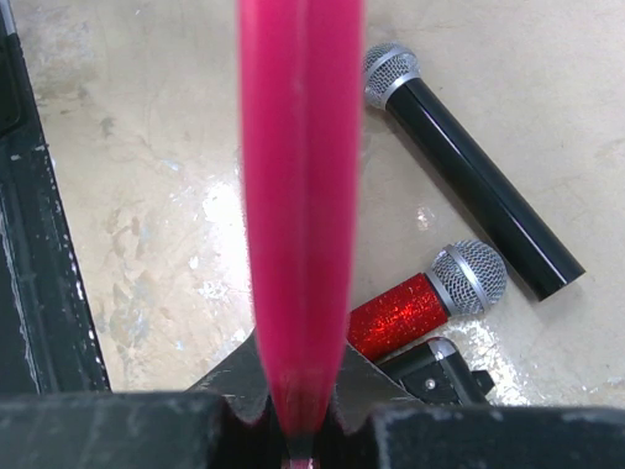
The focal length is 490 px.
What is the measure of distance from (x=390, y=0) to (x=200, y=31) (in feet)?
0.617

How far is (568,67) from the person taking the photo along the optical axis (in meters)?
0.382

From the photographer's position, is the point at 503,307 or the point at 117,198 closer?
the point at 503,307

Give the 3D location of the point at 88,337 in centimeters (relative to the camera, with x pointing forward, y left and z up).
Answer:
(41.9, 19.7, -9.1)

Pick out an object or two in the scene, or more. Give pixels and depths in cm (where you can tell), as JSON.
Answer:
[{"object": "red glitter microphone", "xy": [426, 300], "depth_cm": 31.8}, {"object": "black microphone", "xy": [473, 177], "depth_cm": 34.2}, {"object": "red strip", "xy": [299, 174]}]

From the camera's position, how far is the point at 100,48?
51.9 centimetres

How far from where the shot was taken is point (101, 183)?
18.34 inches

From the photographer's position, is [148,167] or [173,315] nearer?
[173,315]

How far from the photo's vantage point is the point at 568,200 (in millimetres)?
352

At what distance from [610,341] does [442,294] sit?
11.8 centimetres

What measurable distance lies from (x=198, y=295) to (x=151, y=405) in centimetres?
38.0

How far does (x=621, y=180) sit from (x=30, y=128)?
0.548m

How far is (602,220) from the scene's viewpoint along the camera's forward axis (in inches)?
13.48

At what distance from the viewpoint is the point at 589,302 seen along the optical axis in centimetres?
32.8

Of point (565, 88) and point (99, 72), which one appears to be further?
point (99, 72)

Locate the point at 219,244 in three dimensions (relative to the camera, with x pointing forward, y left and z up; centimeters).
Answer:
(41.4, 8.0, -0.9)

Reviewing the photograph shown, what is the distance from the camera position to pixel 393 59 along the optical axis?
0.371 metres

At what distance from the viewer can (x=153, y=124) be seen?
0.470m
